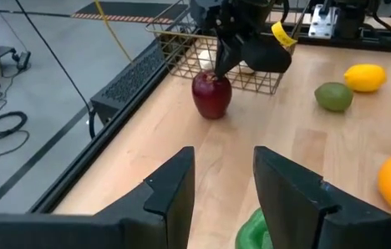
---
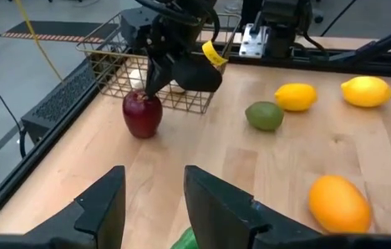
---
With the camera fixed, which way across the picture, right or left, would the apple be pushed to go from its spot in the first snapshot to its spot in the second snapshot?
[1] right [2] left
2

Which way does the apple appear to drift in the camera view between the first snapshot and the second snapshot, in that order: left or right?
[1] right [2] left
2

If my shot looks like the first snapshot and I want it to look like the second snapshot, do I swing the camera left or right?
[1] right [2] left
1

